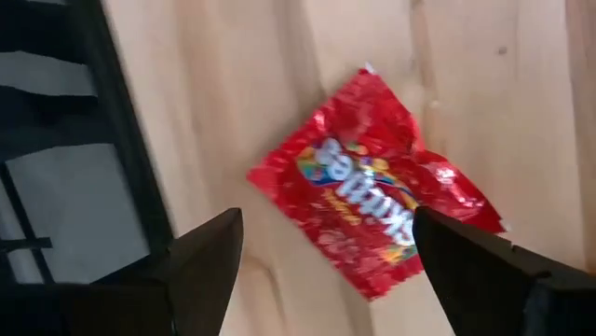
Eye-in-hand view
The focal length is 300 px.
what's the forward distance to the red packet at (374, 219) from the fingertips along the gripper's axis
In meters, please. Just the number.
0.019

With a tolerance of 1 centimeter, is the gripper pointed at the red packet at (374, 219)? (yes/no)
No

